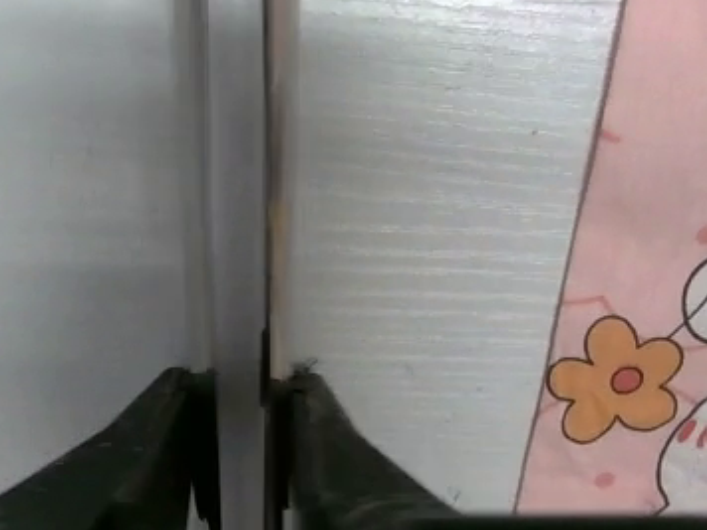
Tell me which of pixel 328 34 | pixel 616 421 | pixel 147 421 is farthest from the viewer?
pixel 616 421

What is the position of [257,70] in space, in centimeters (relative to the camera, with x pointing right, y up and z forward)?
(-1.6, 3.3, 13.2)

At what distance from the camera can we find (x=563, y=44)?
0.445 ft

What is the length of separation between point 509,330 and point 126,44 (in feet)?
0.282

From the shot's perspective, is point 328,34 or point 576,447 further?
point 576,447

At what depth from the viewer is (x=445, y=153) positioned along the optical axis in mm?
139

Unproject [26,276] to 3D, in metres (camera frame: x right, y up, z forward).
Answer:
(-0.060, -0.002, 0.139)

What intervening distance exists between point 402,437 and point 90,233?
7.2cm

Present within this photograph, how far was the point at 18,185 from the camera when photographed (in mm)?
134

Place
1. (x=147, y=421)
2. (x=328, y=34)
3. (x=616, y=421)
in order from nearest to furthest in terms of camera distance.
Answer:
1. (x=147, y=421)
2. (x=328, y=34)
3. (x=616, y=421)

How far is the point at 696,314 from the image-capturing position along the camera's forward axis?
152 millimetres

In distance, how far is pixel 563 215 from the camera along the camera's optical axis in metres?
0.144

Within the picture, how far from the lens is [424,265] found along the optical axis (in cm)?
14.5

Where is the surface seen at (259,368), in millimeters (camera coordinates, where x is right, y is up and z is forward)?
(-18, -20, 148)

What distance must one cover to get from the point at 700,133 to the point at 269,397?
3.54 inches

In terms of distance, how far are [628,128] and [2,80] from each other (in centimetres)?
10.7

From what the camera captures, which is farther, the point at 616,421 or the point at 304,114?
the point at 616,421

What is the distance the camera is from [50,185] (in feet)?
0.440

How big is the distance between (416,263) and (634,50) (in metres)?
0.051

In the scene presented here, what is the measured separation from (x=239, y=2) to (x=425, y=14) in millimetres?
31

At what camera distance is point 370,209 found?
14.1 cm

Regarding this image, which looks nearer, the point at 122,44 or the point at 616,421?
the point at 122,44

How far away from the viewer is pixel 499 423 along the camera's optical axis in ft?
0.511
